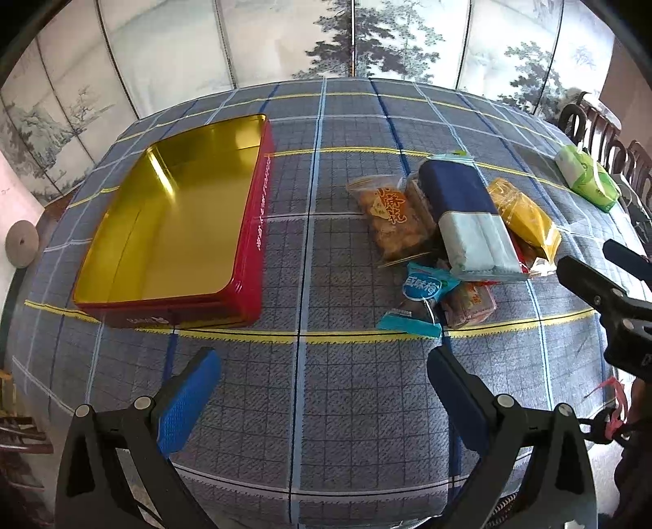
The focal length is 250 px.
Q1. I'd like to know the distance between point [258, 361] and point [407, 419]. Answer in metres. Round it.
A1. Approx. 0.11 m

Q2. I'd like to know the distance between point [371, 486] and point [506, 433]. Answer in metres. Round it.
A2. Approx. 0.11 m

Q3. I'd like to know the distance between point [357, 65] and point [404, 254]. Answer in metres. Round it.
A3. Approx. 0.95 m

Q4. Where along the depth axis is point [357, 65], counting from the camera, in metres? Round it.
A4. Approx. 0.70 m

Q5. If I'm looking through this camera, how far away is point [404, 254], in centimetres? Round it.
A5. Approx. 18 cm

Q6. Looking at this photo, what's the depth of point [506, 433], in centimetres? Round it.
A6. Approx. 5 cm

